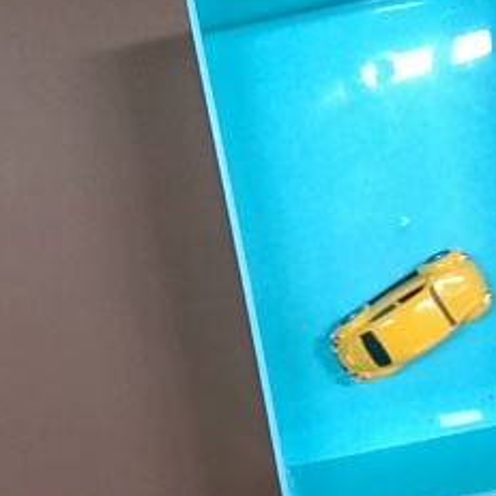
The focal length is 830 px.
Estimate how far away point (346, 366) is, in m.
0.56
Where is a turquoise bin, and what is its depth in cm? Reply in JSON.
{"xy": [439, 82], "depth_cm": 54.5}
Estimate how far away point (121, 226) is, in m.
0.56
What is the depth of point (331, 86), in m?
0.55
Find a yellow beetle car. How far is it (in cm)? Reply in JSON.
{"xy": [439, 297], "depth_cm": 53.5}
